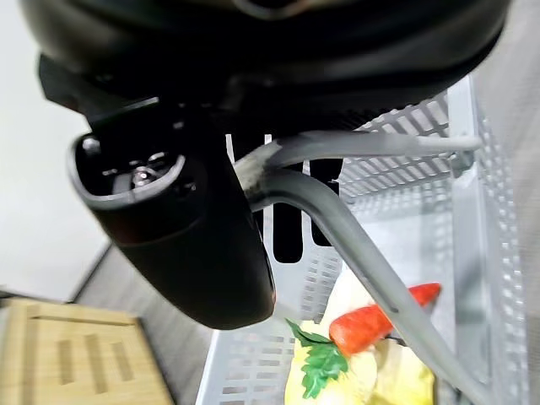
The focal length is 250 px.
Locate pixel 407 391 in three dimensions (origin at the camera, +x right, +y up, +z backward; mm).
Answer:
(124, -161, -226)

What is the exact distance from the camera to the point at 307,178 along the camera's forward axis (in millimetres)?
80

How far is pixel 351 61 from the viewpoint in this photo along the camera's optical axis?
0.05 meters

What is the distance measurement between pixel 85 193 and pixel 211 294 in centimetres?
3.8

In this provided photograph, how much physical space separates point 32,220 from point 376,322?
1.86 metres

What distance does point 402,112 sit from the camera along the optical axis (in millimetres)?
239

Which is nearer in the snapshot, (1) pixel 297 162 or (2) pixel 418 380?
(1) pixel 297 162

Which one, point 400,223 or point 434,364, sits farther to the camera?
point 400,223

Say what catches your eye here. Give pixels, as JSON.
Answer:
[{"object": "carrot", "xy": [382, 320]}]

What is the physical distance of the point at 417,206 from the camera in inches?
12.78

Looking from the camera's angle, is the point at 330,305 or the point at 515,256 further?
the point at 330,305

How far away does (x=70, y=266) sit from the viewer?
1601 mm

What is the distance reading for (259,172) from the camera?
77mm

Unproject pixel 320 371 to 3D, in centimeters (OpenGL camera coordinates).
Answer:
(5.5, -17.1, -27.1)

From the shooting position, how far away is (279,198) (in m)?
0.08

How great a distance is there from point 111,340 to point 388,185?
3.936 ft

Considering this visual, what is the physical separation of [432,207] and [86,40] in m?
0.36

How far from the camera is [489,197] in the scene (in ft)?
0.59
